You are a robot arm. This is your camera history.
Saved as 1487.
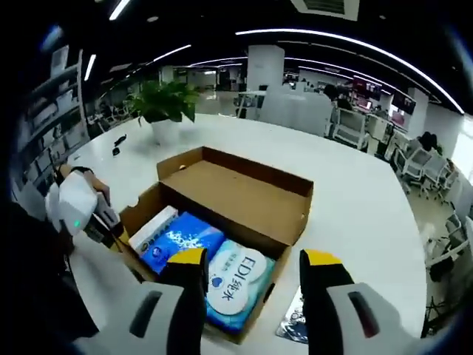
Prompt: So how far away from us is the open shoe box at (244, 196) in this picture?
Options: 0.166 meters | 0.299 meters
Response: 0.299 meters

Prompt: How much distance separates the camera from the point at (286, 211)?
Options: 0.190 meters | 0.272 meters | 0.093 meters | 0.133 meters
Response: 0.272 meters

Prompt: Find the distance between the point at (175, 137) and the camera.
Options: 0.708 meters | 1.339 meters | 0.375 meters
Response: 0.708 meters

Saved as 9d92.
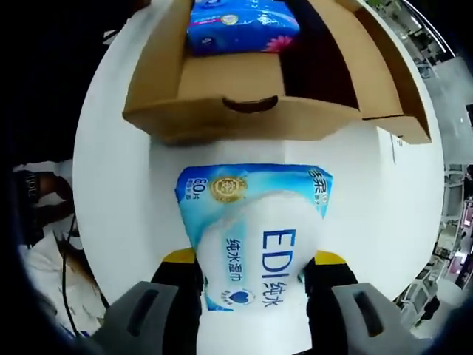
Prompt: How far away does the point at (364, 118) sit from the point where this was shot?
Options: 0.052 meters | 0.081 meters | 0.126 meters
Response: 0.081 meters

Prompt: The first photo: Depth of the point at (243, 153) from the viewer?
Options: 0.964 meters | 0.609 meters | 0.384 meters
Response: 0.609 meters

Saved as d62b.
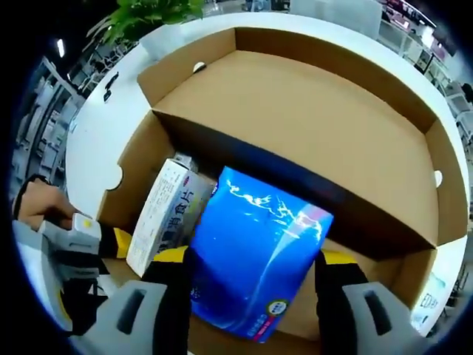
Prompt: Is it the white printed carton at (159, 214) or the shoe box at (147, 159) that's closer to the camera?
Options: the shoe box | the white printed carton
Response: the white printed carton

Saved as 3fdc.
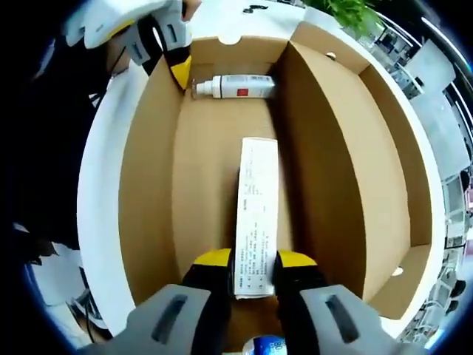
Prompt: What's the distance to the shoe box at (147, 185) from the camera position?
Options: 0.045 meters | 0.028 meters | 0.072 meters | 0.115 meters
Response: 0.115 meters

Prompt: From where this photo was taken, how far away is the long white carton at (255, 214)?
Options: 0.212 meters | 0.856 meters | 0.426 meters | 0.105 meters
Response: 0.105 meters

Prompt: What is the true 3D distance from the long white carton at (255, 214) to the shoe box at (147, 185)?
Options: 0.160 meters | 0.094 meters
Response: 0.094 meters

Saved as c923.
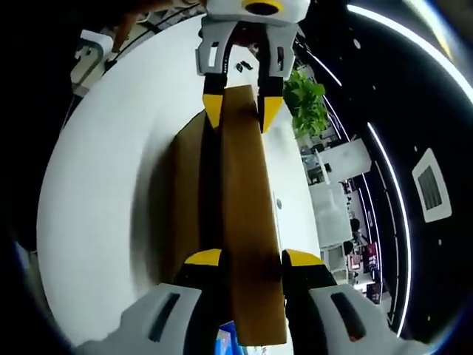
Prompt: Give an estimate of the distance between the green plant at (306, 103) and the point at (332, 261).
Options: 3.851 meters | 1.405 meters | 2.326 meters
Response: 2.326 meters

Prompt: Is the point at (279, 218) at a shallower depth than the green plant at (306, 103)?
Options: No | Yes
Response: Yes

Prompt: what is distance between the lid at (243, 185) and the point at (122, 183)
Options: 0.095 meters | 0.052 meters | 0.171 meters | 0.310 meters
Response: 0.171 meters

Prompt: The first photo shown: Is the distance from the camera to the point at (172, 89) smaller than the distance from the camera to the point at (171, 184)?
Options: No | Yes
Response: No

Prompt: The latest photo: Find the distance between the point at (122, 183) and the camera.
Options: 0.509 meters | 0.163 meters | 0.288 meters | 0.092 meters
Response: 0.163 meters

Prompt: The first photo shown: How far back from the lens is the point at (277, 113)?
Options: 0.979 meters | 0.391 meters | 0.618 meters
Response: 0.979 meters

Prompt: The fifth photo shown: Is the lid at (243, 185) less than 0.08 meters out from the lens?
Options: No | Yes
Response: No

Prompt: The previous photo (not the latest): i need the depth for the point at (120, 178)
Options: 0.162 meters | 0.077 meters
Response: 0.077 meters

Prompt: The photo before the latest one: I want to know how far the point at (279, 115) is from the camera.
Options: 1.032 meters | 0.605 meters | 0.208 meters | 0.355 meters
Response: 0.208 meters

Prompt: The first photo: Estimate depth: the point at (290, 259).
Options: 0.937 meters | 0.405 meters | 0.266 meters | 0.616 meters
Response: 0.266 meters

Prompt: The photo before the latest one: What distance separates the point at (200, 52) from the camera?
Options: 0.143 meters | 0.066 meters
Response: 0.143 meters

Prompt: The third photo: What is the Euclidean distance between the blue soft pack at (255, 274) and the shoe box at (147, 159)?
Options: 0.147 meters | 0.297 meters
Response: 0.147 meters

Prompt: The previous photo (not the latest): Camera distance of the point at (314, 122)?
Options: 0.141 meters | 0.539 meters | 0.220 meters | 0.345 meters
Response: 0.141 meters

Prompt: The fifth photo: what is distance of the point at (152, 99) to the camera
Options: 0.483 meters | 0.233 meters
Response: 0.233 meters

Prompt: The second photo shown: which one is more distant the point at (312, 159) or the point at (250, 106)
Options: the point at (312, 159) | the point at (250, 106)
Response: the point at (312, 159)

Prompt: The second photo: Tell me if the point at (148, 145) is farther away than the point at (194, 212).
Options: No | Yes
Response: Yes

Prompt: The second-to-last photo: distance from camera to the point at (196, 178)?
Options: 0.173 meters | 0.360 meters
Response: 0.173 meters

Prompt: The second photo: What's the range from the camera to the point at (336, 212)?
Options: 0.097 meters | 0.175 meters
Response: 0.175 meters

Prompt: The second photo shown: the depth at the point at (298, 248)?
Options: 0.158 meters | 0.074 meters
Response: 0.074 meters

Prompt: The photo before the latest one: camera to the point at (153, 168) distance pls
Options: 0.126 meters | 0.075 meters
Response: 0.126 meters

